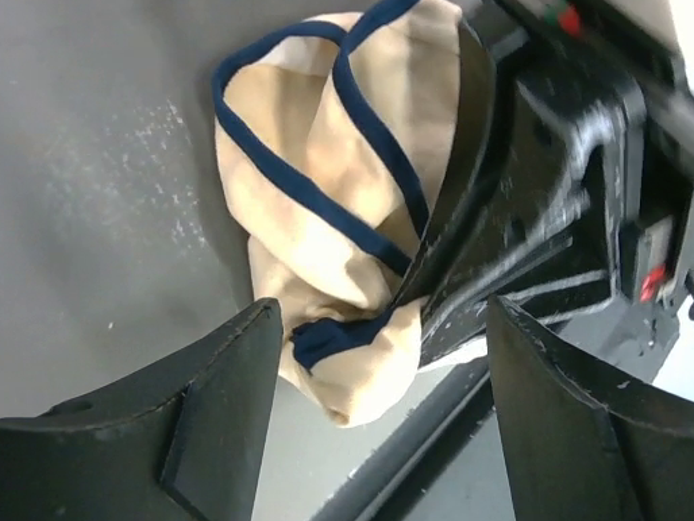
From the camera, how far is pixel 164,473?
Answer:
Approx. 7.5 centimetres
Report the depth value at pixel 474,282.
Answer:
Approx. 16.1 centimetres
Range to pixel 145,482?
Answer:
Approx. 6.9 centimetres
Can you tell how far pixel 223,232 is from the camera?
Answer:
Approx. 17.3 centimetres
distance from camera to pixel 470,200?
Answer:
Approx. 15.6 centimetres
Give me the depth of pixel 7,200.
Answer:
Approx. 13.6 centimetres
